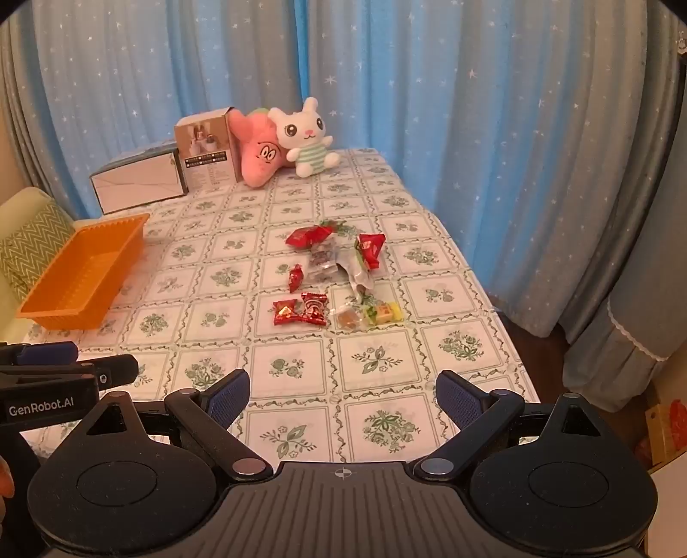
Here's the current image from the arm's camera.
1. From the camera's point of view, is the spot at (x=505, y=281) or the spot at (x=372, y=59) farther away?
The spot at (x=505, y=281).
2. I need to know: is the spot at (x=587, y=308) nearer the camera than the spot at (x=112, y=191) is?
No.
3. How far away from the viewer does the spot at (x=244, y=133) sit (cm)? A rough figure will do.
67 centimetres.
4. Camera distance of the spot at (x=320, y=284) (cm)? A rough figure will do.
45 centimetres.
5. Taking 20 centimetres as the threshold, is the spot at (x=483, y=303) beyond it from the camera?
Yes.
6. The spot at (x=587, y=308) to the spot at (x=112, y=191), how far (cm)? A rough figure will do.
171 centimetres.
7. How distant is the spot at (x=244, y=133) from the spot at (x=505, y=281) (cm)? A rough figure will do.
114 centimetres.
